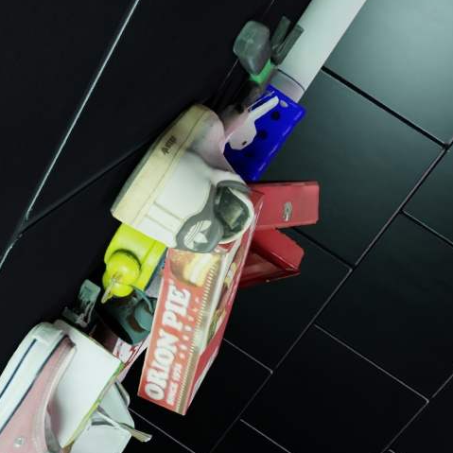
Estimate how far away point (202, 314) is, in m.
0.870
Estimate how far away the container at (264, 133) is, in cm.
115.3
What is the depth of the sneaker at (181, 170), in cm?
75.2
